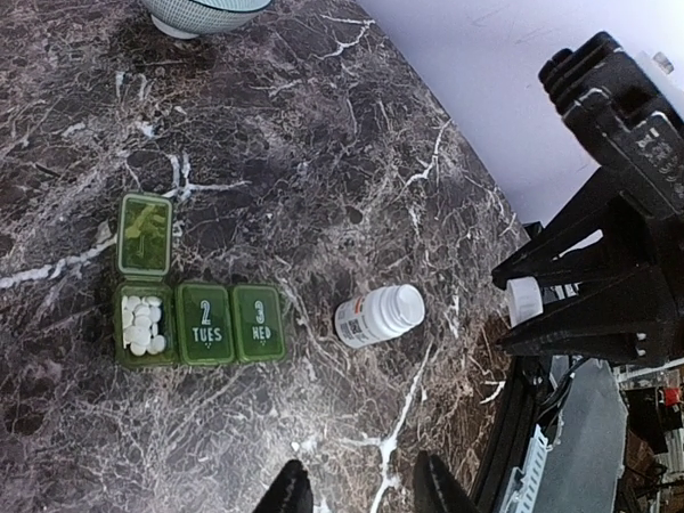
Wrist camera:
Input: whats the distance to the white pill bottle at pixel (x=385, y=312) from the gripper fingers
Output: 14.1 cm
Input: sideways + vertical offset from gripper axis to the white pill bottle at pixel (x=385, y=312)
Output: right by 1.5 cm, down by 3.2 cm
